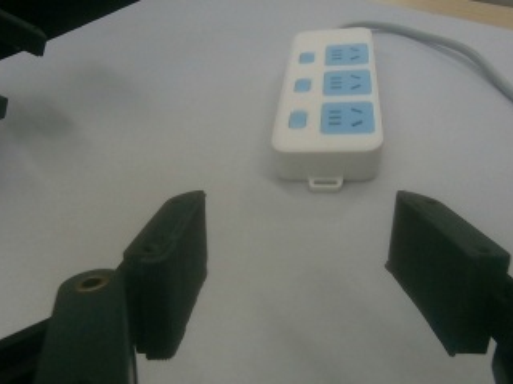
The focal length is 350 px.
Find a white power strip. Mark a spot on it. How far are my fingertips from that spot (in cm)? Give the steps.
Where the fingertips would meet: at (296, 212), depth ≈ 11.2 cm
White power strip: at (327, 138), depth ≈ 22.2 cm
Forward = object depth - fingertip depth = 22.2 - 11.2 = 11.0 cm
Right of the fingertips ≈ 2.9 cm
Down from the fingertips ≈ -4.1 cm
Total distance = √(forward² + right² + down²) = √(11.0² + 2.9² + (-4.1)²) = 12.1 cm
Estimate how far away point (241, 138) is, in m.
0.28
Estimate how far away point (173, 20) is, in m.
0.46
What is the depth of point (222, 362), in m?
0.17
